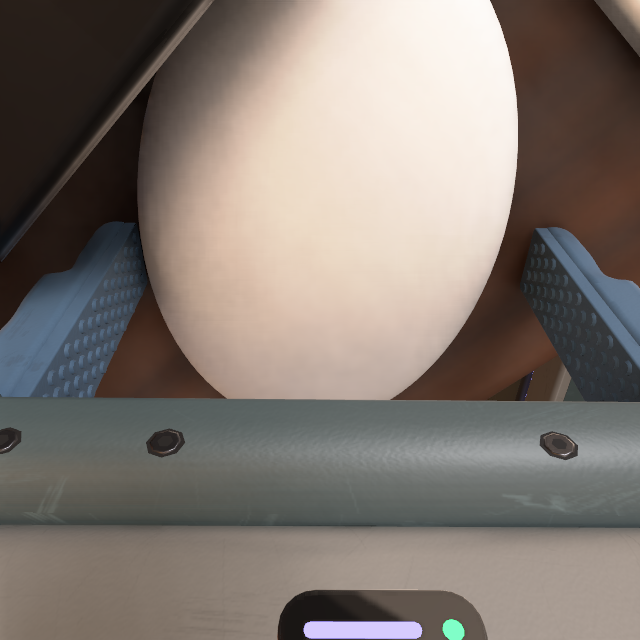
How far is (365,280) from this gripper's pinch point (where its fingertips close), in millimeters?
39

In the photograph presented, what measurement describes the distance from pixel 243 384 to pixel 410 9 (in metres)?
0.103

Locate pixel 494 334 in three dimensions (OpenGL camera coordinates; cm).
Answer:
(5.6, -0.5, -17.9)

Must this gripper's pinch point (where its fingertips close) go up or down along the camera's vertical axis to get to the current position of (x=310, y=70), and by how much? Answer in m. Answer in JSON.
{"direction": "up", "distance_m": 0.027}

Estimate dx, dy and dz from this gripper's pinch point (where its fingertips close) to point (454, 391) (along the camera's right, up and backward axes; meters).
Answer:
(0.042, -0.043, -0.030)

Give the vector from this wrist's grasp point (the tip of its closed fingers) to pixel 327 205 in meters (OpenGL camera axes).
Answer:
(-0.003, 0.005, 0.048)

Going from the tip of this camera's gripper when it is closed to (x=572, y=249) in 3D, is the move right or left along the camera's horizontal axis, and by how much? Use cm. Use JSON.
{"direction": "right", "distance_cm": 6.1}

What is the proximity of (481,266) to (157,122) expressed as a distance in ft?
0.256

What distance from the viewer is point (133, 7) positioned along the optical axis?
7.9cm

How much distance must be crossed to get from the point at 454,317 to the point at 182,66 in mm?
82

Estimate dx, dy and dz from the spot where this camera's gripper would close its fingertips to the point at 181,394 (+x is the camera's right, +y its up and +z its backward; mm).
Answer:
(-52, -44, -30)

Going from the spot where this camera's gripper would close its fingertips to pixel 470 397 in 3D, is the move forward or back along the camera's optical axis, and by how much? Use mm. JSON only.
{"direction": "forward", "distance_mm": 32}

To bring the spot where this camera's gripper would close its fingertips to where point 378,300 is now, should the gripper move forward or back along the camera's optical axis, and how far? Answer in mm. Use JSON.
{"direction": "back", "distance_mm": 34}

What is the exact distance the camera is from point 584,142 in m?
0.145

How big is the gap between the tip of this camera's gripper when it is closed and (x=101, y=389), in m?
0.094

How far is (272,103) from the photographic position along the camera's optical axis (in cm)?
10.7

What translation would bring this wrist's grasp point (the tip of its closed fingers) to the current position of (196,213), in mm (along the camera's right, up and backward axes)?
(-32, 5, 37)

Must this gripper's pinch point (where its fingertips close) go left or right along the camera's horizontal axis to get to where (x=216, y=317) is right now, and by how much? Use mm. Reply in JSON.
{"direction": "left", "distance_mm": 31}

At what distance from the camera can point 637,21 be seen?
0.114 meters

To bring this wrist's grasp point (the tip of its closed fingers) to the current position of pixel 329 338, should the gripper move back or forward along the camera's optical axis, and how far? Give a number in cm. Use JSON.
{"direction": "back", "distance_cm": 2.4}
